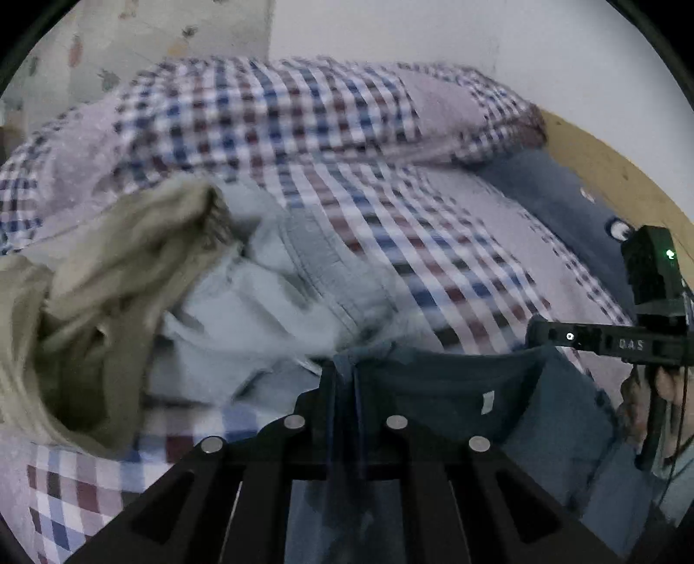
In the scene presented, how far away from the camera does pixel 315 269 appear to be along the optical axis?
0.201 m

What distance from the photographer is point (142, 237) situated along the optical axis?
14.9cm

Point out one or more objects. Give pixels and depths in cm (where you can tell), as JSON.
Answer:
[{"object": "dark blue cotton shirt", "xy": [456, 391], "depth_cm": 15.0}, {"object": "small white label", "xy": [487, 401]}, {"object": "crumpled pale grey-blue garment", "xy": [278, 304], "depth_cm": 16.6}, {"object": "crumpled beige knit garment", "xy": [109, 282]}]

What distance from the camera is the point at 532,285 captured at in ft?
1.165

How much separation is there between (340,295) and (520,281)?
33.3cm

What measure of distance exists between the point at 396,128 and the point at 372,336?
0.537 m

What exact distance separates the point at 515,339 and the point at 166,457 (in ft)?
1.199

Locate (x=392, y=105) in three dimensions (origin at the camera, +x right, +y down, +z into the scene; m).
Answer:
(0.115, -0.437, 0.475)

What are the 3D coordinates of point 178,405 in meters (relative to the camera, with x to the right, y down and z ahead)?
(-0.126, 0.081, 0.167)

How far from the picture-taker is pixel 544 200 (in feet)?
1.915

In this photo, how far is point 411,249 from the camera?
1.101ft

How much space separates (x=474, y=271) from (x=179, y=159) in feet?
1.776

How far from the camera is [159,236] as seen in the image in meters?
0.161

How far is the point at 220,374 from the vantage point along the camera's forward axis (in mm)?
154

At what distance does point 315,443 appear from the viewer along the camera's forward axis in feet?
0.233

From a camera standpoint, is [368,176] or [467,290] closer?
[467,290]

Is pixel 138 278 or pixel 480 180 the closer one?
pixel 138 278

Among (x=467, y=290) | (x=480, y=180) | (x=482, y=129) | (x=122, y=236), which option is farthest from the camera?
(x=480, y=180)
